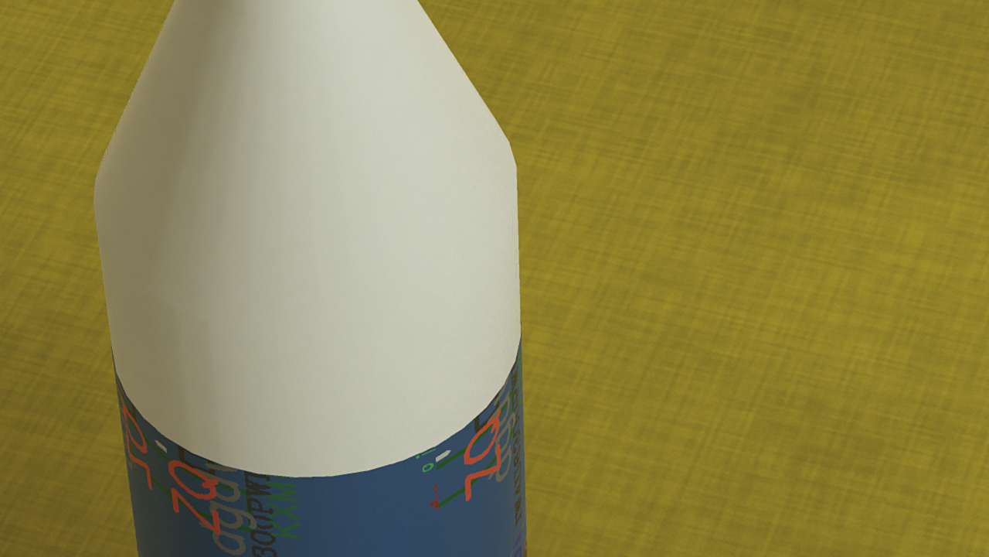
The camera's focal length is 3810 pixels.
camera to the point at x=181, y=519 longer than camera to the point at x=910, y=111? no
Which one is closer to the lens, the point at x=985, y=350 or the point at x=276, y=42, in this image? the point at x=276, y=42
The point at x=194, y=527 is how far from the camera, in cm? Round it. 70 centimetres
